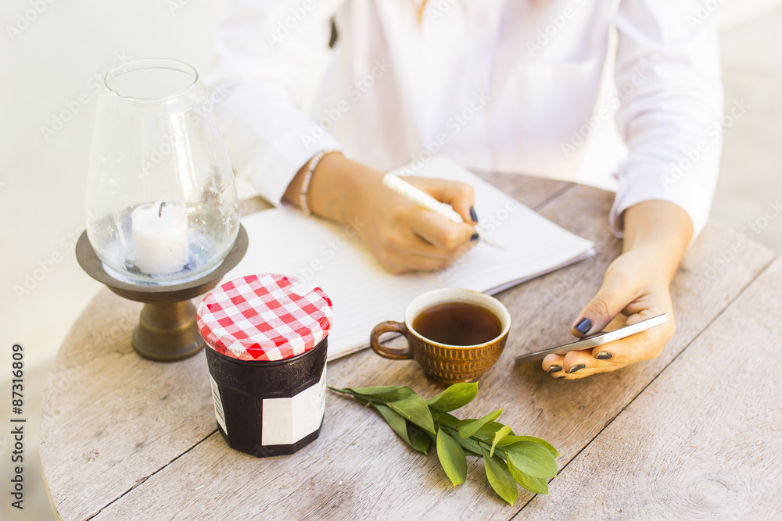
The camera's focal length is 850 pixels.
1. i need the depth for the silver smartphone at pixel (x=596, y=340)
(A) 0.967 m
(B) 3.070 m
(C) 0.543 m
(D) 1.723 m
(C)
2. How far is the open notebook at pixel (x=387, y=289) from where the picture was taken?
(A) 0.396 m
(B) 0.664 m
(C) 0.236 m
(B)
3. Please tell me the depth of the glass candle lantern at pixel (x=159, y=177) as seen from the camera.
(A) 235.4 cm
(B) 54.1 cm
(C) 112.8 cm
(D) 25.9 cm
(B)
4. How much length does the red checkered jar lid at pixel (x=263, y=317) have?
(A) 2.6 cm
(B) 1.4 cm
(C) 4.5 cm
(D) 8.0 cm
(D)
